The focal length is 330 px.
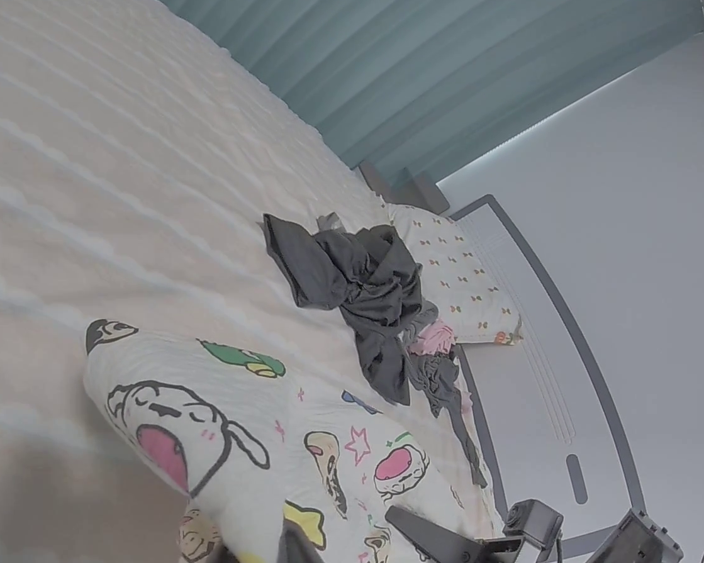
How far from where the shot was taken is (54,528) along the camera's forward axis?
8.8 centimetres

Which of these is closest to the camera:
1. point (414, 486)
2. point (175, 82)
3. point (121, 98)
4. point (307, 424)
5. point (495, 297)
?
point (307, 424)

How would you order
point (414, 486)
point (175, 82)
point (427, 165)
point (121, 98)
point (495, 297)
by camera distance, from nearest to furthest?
1. point (414, 486)
2. point (121, 98)
3. point (175, 82)
4. point (495, 297)
5. point (427, 165)

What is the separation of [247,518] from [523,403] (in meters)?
1.223

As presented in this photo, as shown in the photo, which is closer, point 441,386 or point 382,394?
point 382,394

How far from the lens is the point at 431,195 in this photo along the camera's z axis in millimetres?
1760

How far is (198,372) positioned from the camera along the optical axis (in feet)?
0.293

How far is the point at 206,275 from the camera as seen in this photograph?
0.306 meters

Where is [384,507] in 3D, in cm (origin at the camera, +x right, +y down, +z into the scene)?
(3.1, 15.3, 19.6)

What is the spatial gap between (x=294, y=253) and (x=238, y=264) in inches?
3.71

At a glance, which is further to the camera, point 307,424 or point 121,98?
point 121,98

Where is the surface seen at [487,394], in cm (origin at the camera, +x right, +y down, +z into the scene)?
(50.4, 38.3, 113.4)

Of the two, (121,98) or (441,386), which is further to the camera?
(441,386)

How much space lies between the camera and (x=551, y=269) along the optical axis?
4.177ft

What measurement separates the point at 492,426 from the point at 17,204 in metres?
1.296

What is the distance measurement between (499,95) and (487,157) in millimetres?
339

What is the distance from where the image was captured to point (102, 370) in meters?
0.082

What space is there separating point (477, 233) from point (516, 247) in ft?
0.665

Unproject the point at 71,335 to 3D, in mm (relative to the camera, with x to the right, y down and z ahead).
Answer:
(-180, 28, 159)

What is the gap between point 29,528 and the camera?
77 millimetres

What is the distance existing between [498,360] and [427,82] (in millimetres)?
1227

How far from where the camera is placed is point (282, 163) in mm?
683

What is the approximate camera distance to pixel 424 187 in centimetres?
179.7
